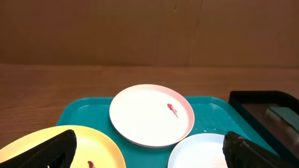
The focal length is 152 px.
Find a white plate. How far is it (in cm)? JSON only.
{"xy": [144, 117], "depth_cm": 34.4}
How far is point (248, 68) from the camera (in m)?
0.708
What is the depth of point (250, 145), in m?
0.073
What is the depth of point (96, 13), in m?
0.510
